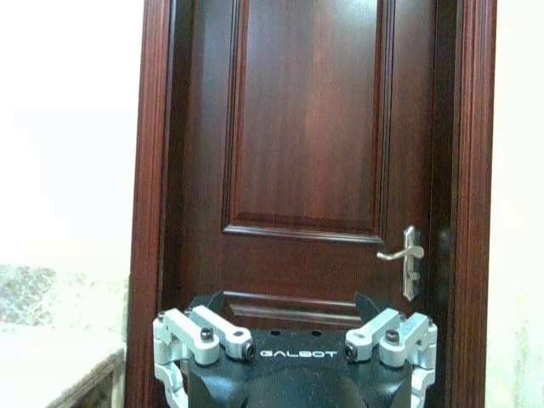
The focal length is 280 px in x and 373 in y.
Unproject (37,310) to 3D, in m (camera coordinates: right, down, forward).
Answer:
(-0.565, 0.181, 0.641)

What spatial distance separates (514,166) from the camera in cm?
62.0

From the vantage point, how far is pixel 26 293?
2.110 ft

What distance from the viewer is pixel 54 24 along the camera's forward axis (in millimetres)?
680

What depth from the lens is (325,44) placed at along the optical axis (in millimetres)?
745

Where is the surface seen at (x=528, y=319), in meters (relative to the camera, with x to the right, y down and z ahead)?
(0.557, 0.186, 0.613)

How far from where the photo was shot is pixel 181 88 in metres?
0.712

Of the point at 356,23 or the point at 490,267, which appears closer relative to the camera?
the point at 490,267

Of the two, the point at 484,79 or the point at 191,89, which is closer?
the point at 484,79

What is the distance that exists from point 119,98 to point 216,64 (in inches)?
10.00

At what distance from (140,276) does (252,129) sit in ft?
1.280

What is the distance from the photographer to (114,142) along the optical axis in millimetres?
664

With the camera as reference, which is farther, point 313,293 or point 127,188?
point 313,293

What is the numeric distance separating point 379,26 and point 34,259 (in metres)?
0.978

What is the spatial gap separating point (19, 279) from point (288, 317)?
65.4 cm

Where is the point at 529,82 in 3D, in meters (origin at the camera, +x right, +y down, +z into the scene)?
(0.570, -0.213, 0.623)

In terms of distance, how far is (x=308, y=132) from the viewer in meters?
0.741

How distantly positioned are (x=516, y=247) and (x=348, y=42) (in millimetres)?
545

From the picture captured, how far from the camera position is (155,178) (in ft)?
2.097

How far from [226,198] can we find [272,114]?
212 millimetres

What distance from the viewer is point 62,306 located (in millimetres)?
639
